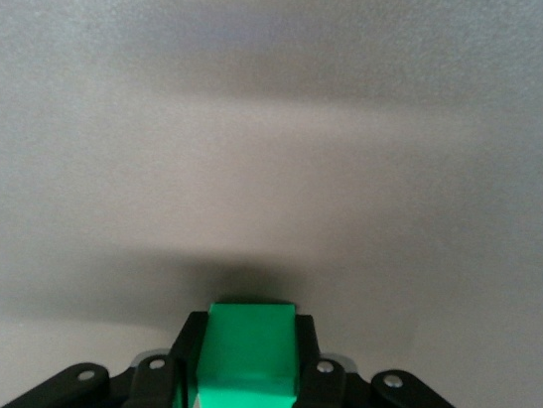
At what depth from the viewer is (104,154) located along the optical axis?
12.9cm

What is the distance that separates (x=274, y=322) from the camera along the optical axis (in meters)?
0.145

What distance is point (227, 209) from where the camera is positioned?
0.447 feet

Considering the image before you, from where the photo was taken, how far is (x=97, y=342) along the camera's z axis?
0.166 m

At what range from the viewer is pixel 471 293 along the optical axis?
0.480ft

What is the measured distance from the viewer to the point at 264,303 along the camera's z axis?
154mm

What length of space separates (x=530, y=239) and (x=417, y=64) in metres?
0.077

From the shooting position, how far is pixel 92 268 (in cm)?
14.9

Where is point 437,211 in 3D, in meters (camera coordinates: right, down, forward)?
(0.058, 0.003, 0.133)

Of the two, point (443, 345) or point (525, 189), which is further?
point (443, 345)

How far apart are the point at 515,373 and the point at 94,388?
0.166 m

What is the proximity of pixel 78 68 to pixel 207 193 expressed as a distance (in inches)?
2.18

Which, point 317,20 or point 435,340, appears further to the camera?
point 435,340

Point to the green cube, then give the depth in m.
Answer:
[248,366], 0.129 m

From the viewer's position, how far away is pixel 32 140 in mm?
128

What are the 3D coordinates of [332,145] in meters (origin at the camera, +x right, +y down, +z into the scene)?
(0.020, -0.019, 0.124)

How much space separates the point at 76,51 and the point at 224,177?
0.192ft
